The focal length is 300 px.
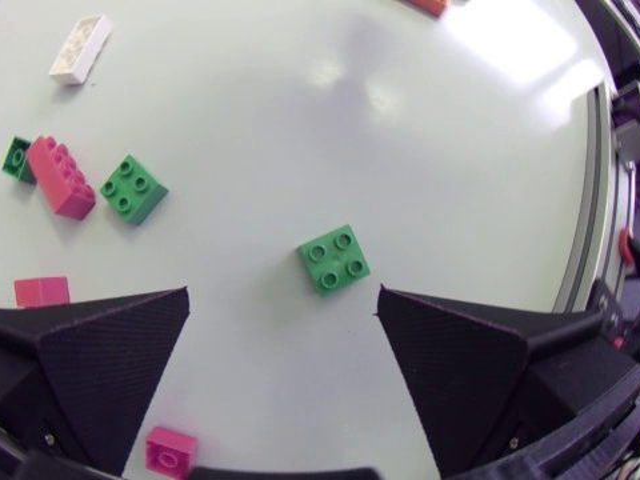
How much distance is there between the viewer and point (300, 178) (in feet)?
0.612

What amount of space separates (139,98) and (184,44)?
0.185 feet

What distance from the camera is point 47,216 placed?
0.159m

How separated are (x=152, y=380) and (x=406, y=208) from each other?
6.78 inches

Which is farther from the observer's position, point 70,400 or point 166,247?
point 166,247

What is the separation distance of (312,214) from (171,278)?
9.7cm

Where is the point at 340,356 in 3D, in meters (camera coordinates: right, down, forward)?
(0.014, 0.074, 0.183)

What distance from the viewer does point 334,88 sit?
0.638 feet

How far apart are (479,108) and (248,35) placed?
0.643ft

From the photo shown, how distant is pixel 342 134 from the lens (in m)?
0.192

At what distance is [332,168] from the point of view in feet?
0.623

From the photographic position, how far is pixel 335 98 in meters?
0.194

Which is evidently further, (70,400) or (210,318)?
(210,318)

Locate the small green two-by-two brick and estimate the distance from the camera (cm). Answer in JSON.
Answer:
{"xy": [335, 258], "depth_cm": 16.6}

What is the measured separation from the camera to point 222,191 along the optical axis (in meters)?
0.179

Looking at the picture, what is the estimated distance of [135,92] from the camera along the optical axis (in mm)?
174

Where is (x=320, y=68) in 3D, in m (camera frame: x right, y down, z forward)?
(0.004, -0.123, 0.194)
